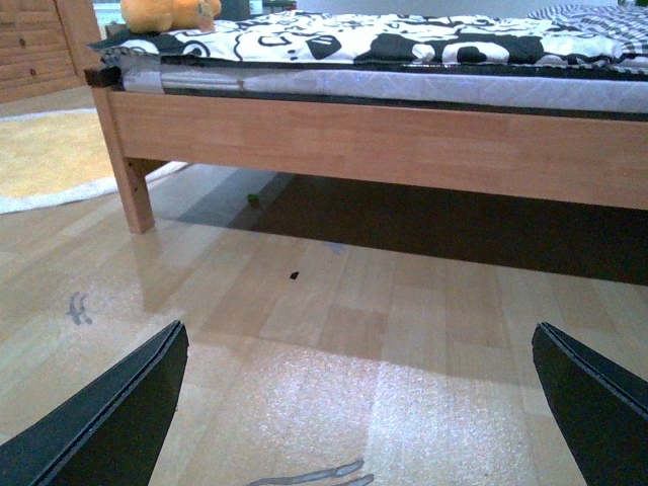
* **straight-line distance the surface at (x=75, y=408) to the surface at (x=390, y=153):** 0.879 metres
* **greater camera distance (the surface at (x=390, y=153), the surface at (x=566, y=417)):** The surface at (x=390, y=153)
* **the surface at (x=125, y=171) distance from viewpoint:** 1.055 metres
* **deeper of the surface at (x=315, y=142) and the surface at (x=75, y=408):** The surface at (x=315, y=142)
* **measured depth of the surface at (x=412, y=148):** 0.877 metres
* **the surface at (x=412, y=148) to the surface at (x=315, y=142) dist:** 0.219 metres
